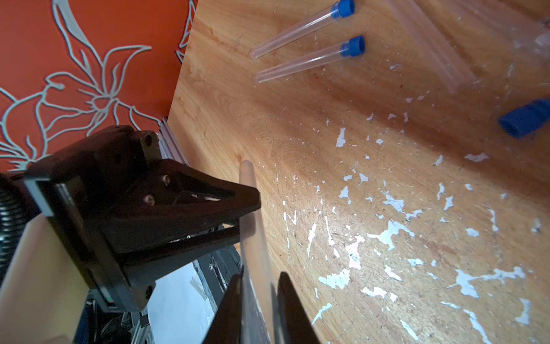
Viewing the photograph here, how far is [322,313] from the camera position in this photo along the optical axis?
0.774 feet

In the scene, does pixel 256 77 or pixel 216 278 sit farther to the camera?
pixel 216 278

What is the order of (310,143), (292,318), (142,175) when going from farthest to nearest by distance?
(310,143), (142,175), (292,318)

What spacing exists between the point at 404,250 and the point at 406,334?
64 millimetres

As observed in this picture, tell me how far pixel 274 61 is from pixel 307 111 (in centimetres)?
9.7

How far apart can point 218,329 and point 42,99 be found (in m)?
0.65

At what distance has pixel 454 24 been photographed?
0.547 ft

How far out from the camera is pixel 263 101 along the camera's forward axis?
308mm

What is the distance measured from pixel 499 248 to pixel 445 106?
0.10 m

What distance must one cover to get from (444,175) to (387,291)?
0.342ft

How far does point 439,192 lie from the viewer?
0.17m

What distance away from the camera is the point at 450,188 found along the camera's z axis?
6.60 inches

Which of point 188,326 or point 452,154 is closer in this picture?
point 452,154

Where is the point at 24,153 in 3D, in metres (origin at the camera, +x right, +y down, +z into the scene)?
(-0.604, -0.042, 0.456)

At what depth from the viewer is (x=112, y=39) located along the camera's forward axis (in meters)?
0.44

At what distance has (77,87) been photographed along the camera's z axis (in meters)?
0.45

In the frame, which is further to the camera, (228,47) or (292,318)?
(228,47)

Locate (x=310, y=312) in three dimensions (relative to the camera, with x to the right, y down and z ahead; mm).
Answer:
(39, 150, 246)

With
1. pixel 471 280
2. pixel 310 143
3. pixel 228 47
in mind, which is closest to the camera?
pixel 471 280

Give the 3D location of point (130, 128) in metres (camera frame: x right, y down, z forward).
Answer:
(-0.094, -0.026, 0.128)

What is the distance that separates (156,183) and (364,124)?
0.622 feet

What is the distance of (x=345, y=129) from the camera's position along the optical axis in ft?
0.73

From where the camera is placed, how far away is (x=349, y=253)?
21.7 cm
